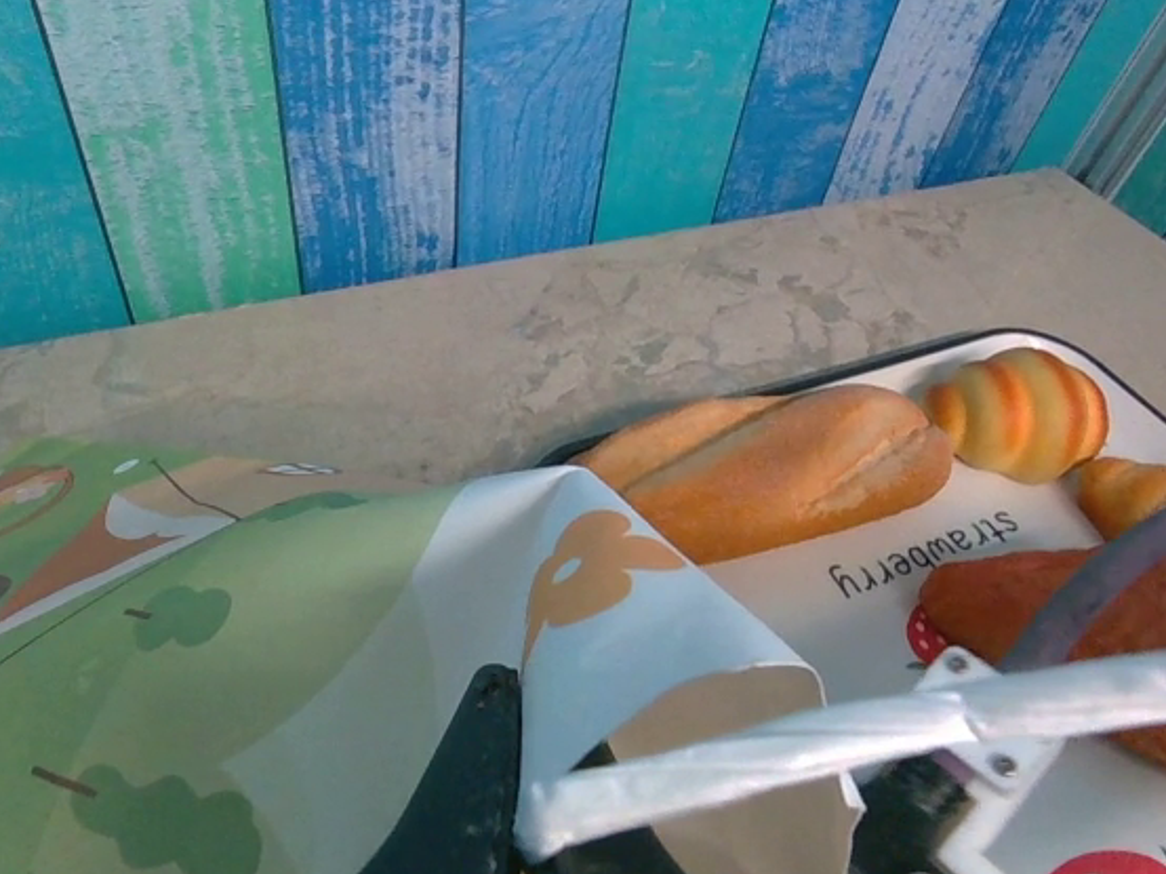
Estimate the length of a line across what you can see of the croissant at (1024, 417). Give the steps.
Actual size ≈ 6.5 cm
Opposite edges: (985, 360), (1063, 473)
Size in the image = √((1063 - 985)² + (473 - 360)²) = 137 px
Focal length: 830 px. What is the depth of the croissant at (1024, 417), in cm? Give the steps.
Distance from the camera = focal length · actual size / size in the image = 830 · 6.5 / 137 = 39.4 cm
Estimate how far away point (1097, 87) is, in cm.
62.8
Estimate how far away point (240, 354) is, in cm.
42.8
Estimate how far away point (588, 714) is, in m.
0.077
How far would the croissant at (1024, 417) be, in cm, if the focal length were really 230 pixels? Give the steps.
Distance from the camera = focal length · actual size / size in the image = 230 · 6.5 / 137 = 10.9 cm
